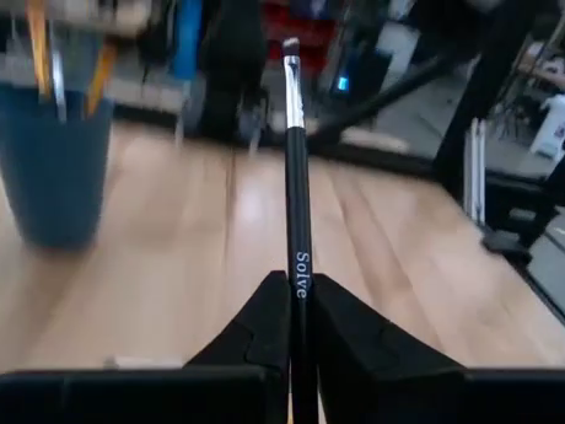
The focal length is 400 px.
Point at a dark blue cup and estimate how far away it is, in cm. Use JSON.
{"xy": [52, 153], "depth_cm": 26.5}
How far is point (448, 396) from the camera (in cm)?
3.7
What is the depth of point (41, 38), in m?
0.29
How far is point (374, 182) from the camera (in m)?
0.58
